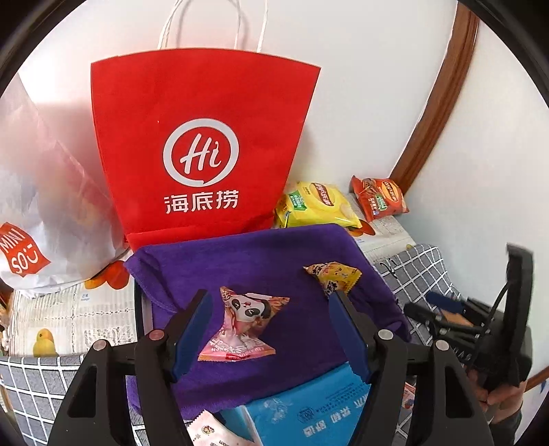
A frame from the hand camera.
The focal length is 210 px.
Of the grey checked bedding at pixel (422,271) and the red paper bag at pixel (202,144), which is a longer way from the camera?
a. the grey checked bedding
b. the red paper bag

a. the grey checked bedding

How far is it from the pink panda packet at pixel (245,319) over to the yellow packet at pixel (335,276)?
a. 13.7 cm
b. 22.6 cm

a. 13.7 cm

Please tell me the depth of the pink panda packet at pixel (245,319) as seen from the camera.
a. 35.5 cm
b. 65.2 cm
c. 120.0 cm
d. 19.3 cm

d. 19.3 cm

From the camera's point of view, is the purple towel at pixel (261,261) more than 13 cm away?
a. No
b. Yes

b. Yes

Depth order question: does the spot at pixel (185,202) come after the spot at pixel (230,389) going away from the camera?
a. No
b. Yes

b. Yes

